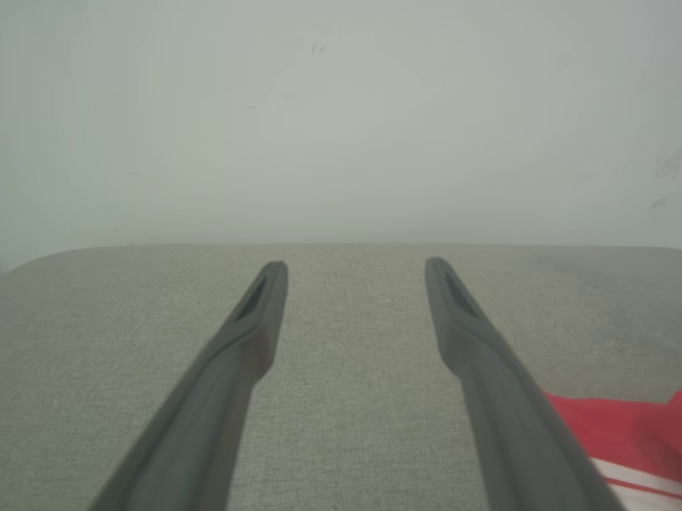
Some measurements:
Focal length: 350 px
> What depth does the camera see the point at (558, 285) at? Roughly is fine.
42 centimeters.
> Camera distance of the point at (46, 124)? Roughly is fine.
59 centimeters.
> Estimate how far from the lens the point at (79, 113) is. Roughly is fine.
58 centimeters.
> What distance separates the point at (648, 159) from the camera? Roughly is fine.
65 centimeters.
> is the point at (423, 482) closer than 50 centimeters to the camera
Yes.
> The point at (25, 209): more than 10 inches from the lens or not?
Yes.
